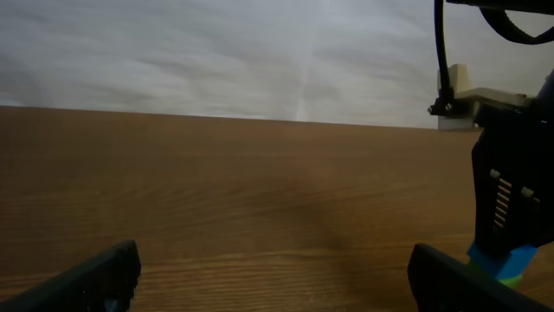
[request] depth of the surface at [70, 117]
[reply] Approx. 52.7 centimeters
[request] How far is the surface at [151, 191] from where the picture was taken?
[reply] Approx. 39.0 centimeters
[request] Which is further off, the surface at [44, 62] or the surface at [315, 108]?
[reply] The surface at [315, 108]
[request] Tell me the distance from the viewpoint to the surface at [460, 246].
[reply] Approx. 39.0 centimeters
[request] How far is the surface at [129, 162] located from the surface at [237, 200]?
[reply] Approx. 18.6 centimeters
[request] What is the distance between the camera and the surface at [129, 162]?
[reply] Approx. 43.8 centimeters
